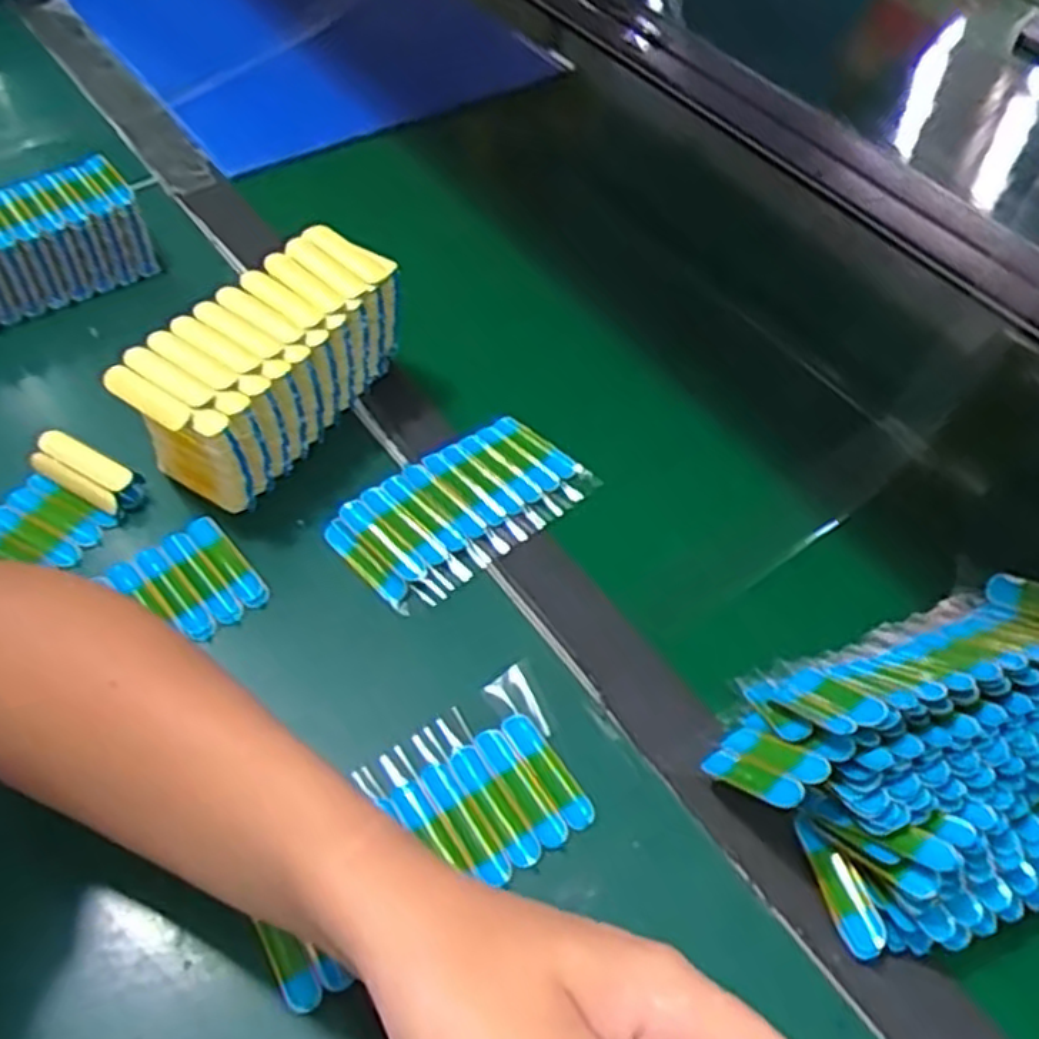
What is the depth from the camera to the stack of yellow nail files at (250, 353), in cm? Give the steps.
Edge pixels: (162, 473), (387, 258)
Real size across the line of sight ≈ 17.9 cm
Apparent size = √((387 - 162)² + (473 - 258)²) = 311 px
Focal length ≈ 940 px
Depth = focal length × real size / apparent size = 940 × 17.9 / 311 = 54.1 cm
